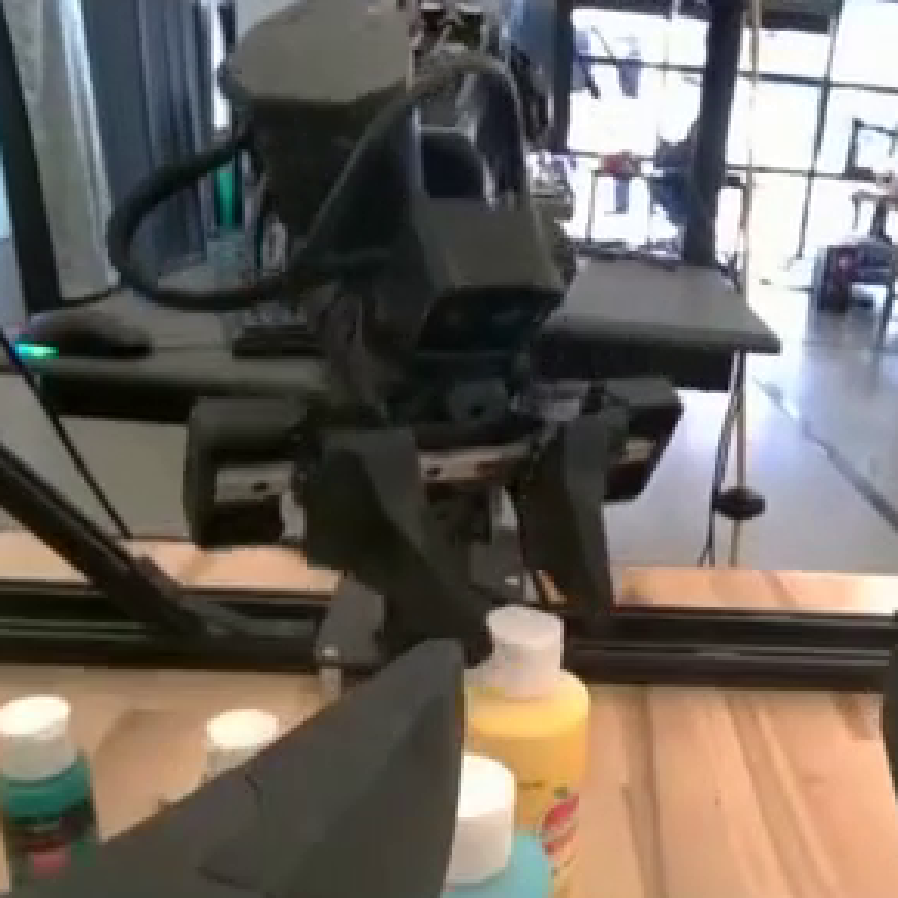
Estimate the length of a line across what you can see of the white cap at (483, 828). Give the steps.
Physical size ≈ 3.0 cm
Endpoints: (476, 882), (494, 759)
Apparent size = √((494 - 476)² + (882 - 759)²) = 124 px
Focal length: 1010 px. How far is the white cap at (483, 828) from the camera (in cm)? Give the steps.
Distance from the camera = focal length × physical size / apparent size = 1010 × 3.0 / 124 = 24.4 cm
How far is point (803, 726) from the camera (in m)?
0.600
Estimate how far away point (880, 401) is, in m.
4.914
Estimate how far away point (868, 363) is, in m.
5.348
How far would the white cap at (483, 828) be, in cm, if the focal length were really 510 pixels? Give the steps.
Distance from the camera = focal length × physical size / apparent size = 510 × 3.0 / 124 = 12.3 cm
